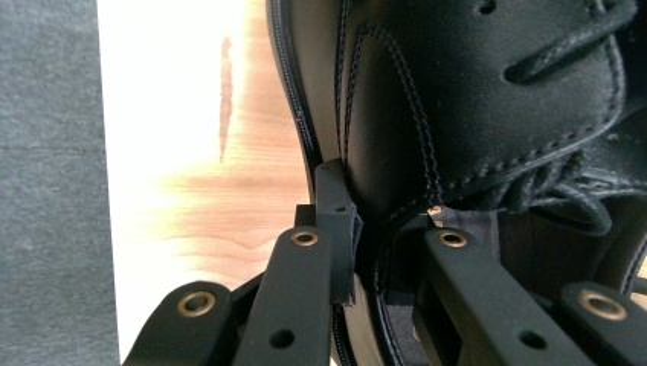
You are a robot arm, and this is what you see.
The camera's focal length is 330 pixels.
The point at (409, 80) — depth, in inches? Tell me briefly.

In this image, the depth of the point at (409, 80) is roughly 2.9 inches.

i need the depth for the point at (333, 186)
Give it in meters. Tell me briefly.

Looking through the camera, the point at (333, 186) is about 0.098 meters away.

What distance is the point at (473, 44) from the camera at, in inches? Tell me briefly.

From the viewpoint of this photo, the point at (473, 44) is 2.6 inches away.

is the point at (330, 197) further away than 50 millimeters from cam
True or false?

True.

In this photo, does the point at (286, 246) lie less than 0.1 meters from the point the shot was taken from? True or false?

True.

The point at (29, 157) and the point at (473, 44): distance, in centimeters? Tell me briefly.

The point at (29, 157) and the point at (473, 44) sit about 98.2 centimeters from each other.

